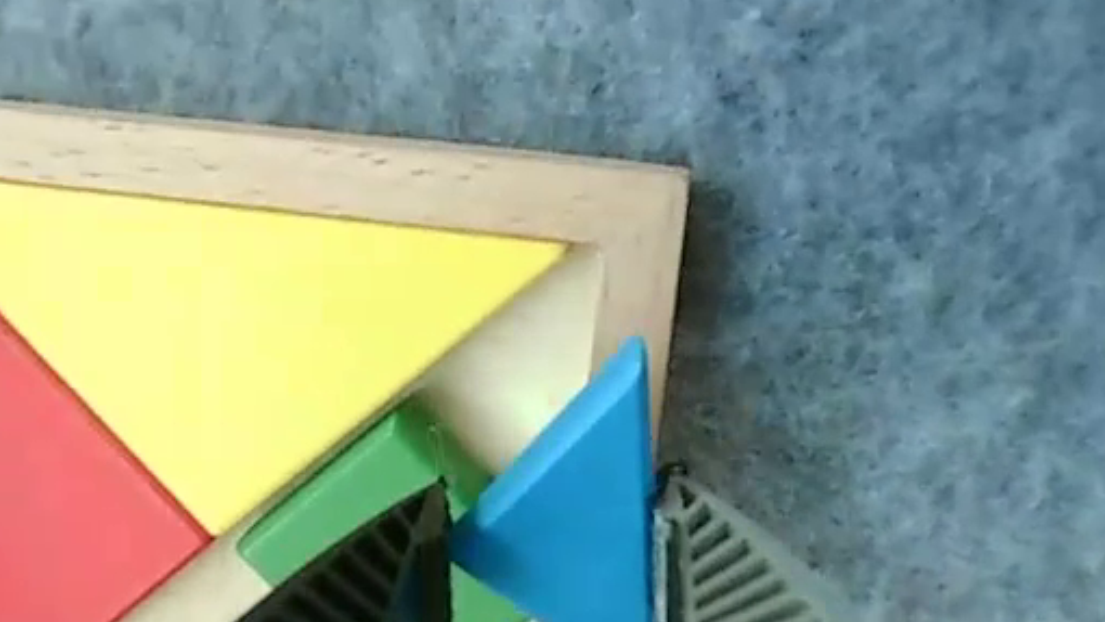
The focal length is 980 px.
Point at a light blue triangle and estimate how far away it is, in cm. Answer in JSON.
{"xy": [553, 534], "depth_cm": 11.6}
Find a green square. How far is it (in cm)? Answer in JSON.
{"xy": [406, 451], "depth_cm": 13.3}
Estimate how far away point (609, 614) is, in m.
0.119
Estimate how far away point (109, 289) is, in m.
0.133
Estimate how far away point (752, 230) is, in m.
0.124
